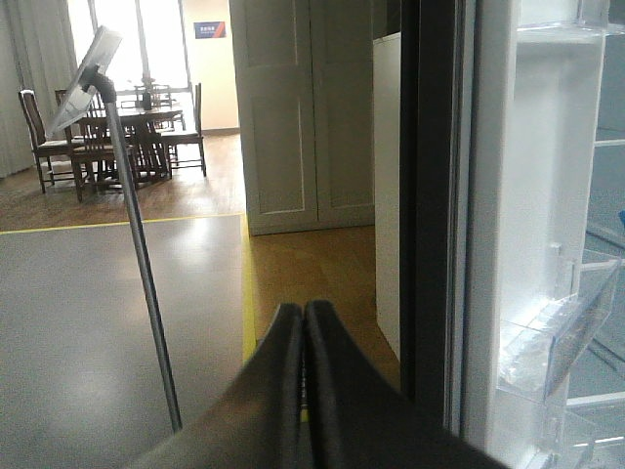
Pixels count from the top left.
Q: Estimate depth: the point at x=42, y=344.
A: 28.3 feet
B: 14.0 feet
C: 7.0 feet
D: 57.1 feet
A: C
Q: From where this photo was taken, how far away is the point at x=299, y=124?
A: 16.6 feet
B: 10.7 feet
A: B
Q: Judge whether the point at x=491, y=185 lies more than 0.6 feet away from the camera.
A: No
B: Yes
A: B
Q: Find the distance between the point at x=344, y=373 and the camera.
A: 0.5 feet
B: 0.3 feet
C: 0.2 feet
D: 0.1 feet
A: B
Q: How far is the point at x=448, y=296 from me, looking through this camera?
A: 1.7 feet
B: 0.4 feet
C: 3.5 feet
D: 0.8 feet
A: A
Q: Is the point at x=311, y=147 more than 5.2 feet from where the picture was taken?
A: Yes
B: No
A: A
